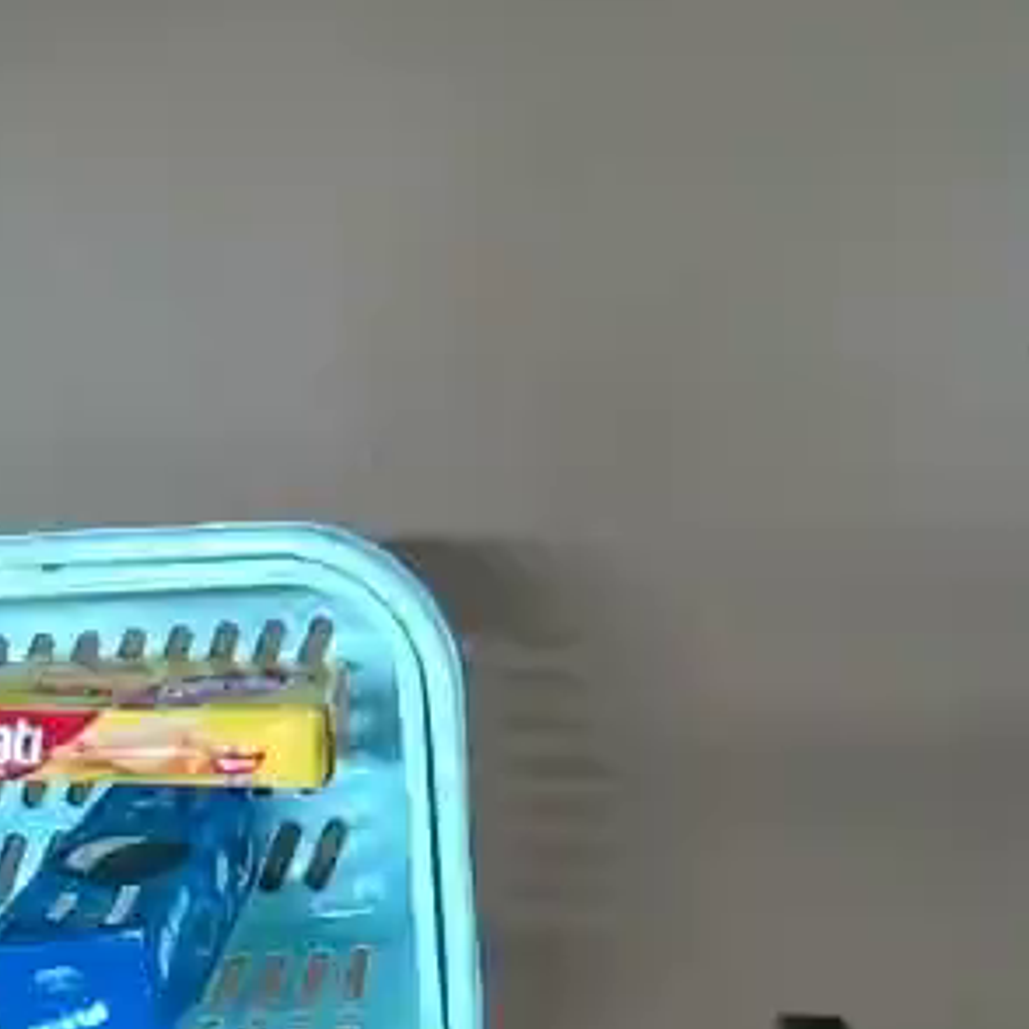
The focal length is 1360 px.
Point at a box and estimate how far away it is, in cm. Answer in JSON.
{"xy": [110, 943], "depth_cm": 46.1}
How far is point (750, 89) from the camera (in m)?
0.597
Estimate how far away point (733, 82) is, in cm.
59.7
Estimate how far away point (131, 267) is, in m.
0.614
